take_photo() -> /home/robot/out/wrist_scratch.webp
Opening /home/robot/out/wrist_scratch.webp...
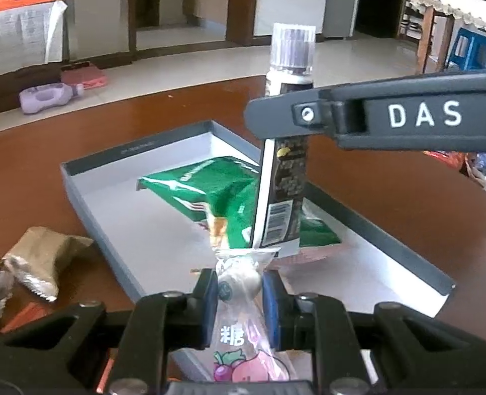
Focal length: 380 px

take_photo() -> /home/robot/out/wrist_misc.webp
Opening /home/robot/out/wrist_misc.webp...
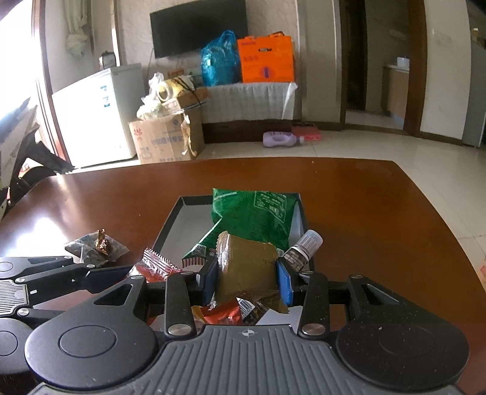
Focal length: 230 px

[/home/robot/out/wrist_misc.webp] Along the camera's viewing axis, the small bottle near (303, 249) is 20.0 centimetres out.
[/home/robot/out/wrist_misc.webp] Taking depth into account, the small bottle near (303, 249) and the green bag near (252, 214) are 6.3 centimetres apart.
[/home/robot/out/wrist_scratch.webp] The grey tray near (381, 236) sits 27.2 centimetres from the camera.
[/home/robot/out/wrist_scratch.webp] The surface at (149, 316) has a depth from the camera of 8.7 centimetres.
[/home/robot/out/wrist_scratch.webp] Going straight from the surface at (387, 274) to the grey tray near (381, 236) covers 3.2 centimetres.
